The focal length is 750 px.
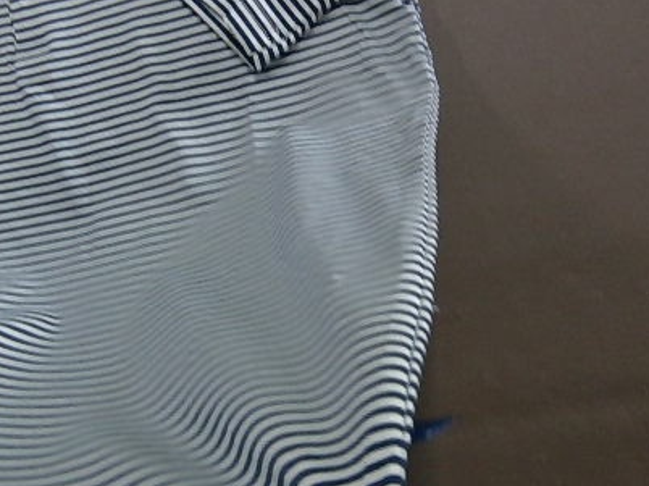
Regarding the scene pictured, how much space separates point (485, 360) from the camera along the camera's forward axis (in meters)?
0.409

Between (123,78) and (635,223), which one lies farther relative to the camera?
(123,78)

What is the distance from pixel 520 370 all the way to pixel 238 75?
22.5cm

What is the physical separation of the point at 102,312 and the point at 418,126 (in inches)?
7.45

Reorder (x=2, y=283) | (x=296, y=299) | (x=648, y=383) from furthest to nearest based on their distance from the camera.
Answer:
1. (x=2, y=283)
2. (x=648, y=383)
3. (x=296, y=299)

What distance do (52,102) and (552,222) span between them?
292 millimetres

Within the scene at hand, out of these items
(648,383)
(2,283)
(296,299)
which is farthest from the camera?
(2,283)

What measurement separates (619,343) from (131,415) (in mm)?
251

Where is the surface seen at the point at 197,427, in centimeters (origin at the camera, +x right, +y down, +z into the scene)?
(-5.1, 7.4, 30.4)

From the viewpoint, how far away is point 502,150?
416mm

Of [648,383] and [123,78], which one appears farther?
[123,78]

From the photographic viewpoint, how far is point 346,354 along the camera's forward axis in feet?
0.942

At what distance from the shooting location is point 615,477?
1.285ft

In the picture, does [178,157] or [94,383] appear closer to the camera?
[94,383]

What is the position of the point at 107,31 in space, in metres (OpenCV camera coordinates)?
(-0.128, -0.124, 0.436)

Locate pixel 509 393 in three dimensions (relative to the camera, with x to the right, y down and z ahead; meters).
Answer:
(0.100, 0.081, 0.404)

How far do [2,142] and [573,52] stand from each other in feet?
1.085

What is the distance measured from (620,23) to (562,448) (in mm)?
233

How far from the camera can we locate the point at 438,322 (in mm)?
415

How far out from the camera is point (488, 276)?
412 millimetres

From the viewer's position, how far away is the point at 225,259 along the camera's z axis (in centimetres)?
38.4

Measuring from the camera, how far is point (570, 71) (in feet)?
1.354

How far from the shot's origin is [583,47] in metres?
0.412
